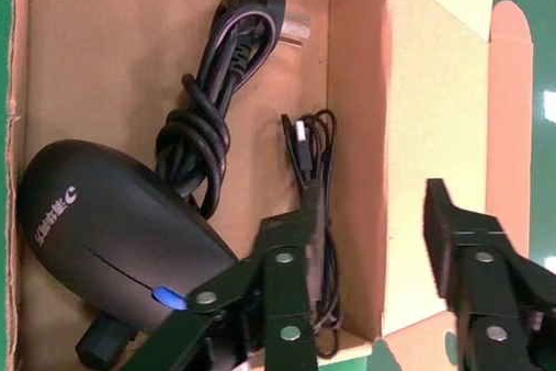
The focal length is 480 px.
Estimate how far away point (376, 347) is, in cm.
34.4
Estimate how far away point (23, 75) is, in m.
0.202
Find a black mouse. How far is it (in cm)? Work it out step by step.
Location: (104, 237)
Edge pixels: (67, 288), (159, 180)
Size in the image = sqrt((159 - 67)^2 + (288 - 180)^2) = 142 px
Actual size: about 5.7 cm
Distance from the camera = focal length * actual size / size in the image = 480 * 5.7 / 142 = 19.3 cm
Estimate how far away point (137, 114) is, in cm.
24.1
